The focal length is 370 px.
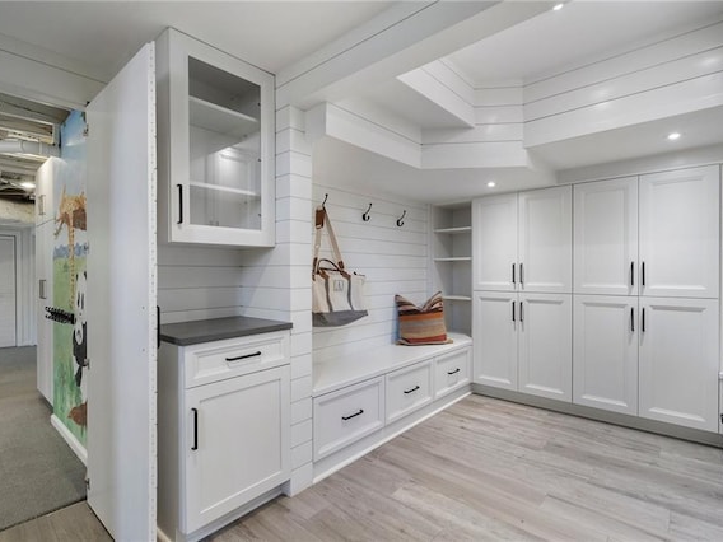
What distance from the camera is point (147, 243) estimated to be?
147cm

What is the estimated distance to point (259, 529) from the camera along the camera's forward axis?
1839 mm

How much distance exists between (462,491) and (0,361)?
21.9 ft

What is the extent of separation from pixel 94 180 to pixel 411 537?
2.33m

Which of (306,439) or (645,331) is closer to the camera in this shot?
(306,439)

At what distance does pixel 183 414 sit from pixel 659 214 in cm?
339

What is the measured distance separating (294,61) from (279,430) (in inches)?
78.4

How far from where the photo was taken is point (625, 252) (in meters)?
2.89

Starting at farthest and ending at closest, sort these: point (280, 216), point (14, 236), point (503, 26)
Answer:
point (14, 236)
point (280, 216)
point (503, 26)

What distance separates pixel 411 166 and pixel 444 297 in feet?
5.47

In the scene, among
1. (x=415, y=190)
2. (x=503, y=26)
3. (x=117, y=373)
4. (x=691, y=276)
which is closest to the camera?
(x=503, y=26)

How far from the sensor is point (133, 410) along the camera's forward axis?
1.58 meters

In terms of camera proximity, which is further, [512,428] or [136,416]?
[512,428]

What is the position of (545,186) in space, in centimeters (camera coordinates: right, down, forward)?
(162, -75, 324)

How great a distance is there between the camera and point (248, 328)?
73.9 inches

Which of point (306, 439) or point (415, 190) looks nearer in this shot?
point (306, 439)

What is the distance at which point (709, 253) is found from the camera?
2.56 m

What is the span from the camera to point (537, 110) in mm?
2519

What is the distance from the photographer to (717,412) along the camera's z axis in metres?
2.54

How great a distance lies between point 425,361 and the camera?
312cm

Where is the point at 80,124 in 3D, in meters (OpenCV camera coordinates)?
(-1.83, -0.96, 2.49)

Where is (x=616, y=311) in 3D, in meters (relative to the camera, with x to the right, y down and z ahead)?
(2.06, 0.32, 2.94)

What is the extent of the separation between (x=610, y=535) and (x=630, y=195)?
235 centimetres
